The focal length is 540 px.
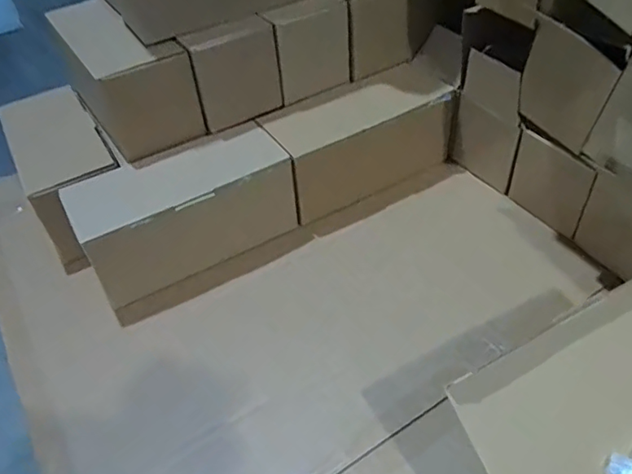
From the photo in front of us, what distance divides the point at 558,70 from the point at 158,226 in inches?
15.86

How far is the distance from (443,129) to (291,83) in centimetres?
19.0

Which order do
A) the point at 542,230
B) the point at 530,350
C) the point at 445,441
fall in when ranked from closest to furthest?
the point at 530,350 → the point at 445,441 → the point at 542,230

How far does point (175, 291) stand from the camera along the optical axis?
57.8cm

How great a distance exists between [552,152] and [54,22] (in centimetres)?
61.9

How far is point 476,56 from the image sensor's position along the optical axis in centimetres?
59.2

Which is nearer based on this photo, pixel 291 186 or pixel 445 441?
pixel 445 441

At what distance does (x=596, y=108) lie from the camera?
481 mm

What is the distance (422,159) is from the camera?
659mm

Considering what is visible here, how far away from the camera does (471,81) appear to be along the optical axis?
61.3 centimetres

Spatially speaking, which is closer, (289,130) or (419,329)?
(419,329)

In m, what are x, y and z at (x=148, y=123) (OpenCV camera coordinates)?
(-0.176, -0.120, 0.566)

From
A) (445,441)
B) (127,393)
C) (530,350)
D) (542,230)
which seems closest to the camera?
(530,350)

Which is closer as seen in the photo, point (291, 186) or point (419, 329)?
point (419, 329)

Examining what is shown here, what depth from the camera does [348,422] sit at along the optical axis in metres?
0.449

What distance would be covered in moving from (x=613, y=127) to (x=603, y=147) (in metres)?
0.024

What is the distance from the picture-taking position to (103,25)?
0.774 m

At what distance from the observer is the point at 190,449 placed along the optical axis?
17.41 inches

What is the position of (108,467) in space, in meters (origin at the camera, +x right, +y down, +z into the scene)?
(-0.168, 0.187, 0.435)

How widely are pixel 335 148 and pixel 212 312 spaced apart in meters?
0.213

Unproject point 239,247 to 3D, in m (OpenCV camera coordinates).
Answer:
(-0.085, 0.011, 0.592)

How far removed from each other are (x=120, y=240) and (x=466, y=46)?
418 mm

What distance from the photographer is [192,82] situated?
565 millimetres
